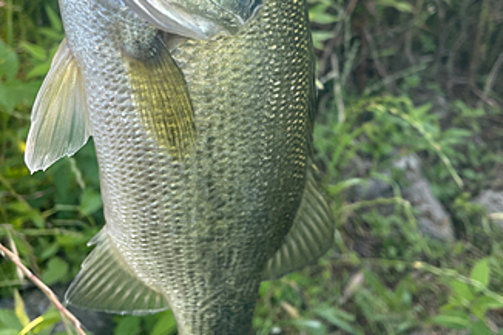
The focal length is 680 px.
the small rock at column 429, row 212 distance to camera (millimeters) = 674
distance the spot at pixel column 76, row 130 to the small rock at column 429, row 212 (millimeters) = 444
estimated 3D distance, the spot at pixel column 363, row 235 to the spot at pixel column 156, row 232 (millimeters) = 352
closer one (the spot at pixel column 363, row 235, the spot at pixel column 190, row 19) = spot at pixel column 190, row 19
